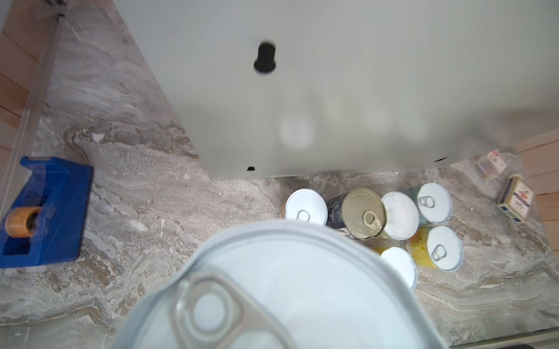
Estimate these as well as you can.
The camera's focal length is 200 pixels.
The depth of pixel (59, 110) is 37.3 cm.
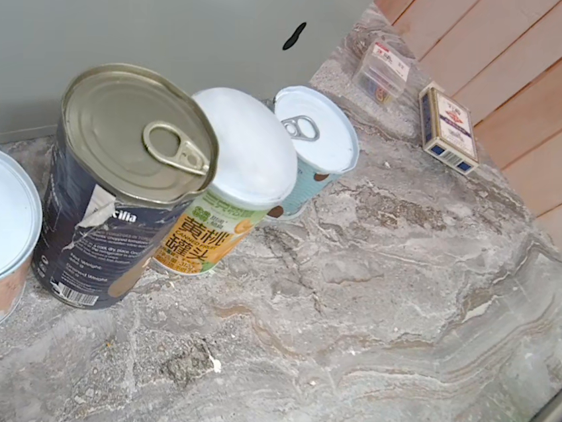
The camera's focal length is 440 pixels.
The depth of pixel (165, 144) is 20.0 cm.
